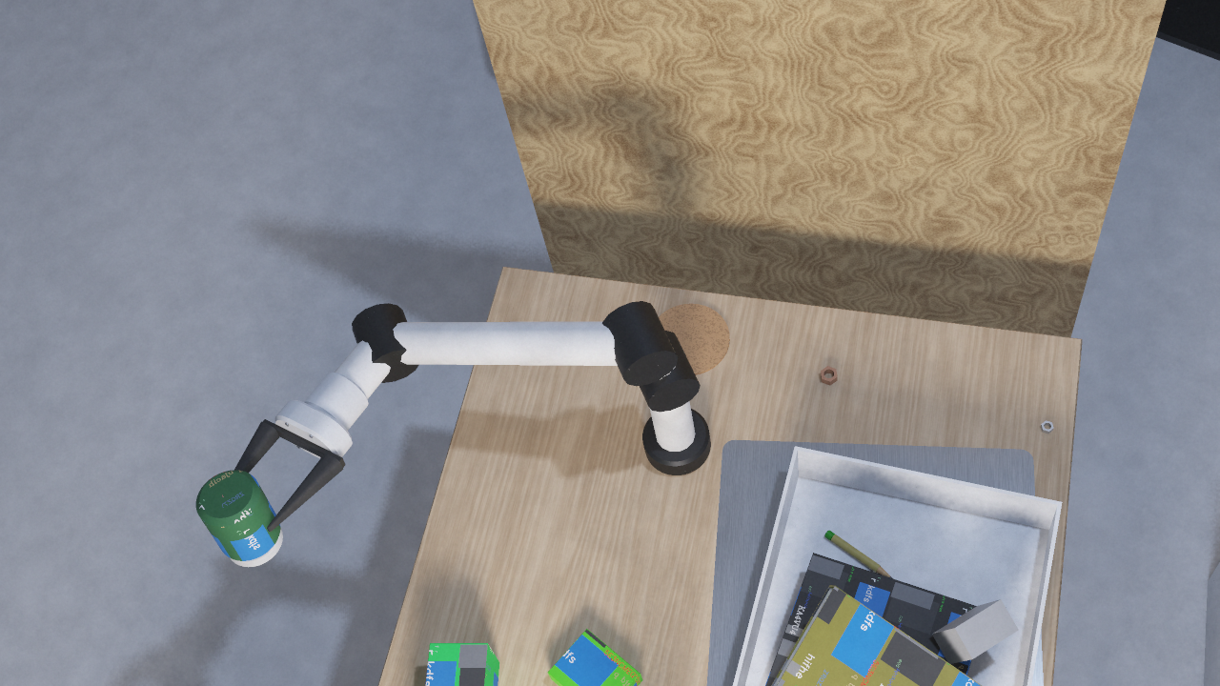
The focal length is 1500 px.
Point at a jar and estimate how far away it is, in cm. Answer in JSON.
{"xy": [239, 517], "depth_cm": 152.9}
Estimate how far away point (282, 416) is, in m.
1.622
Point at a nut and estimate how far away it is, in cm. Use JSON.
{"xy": [828, 371], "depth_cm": 184.9}
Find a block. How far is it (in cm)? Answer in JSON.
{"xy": [975, 632], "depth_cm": 155.9}
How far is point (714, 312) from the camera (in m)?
1.912
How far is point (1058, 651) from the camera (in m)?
2.382
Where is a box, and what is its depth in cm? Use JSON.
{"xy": [593, 665], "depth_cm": 168.0}
